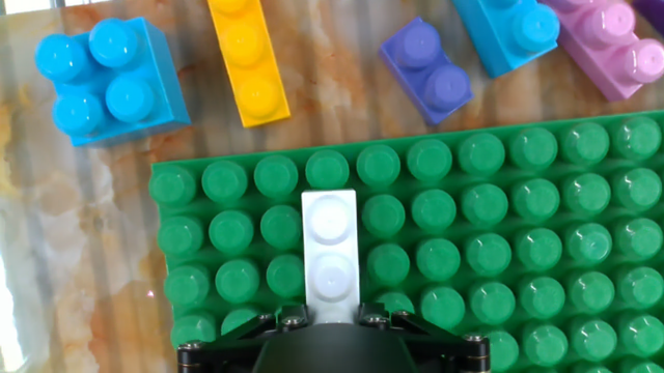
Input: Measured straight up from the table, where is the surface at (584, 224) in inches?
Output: 1.4 inches
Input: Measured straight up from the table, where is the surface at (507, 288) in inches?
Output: 1.4 inches
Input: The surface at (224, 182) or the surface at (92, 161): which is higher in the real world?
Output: The surface at (224, 182)
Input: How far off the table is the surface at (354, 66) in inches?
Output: 0.0 inches
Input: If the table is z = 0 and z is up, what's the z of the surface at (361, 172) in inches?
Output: 1.5 inches
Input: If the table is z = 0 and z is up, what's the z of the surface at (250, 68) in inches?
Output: 1.0 inches
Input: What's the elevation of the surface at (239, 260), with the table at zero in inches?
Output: 1.4 inches
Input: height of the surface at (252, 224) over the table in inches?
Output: 1.2 inches
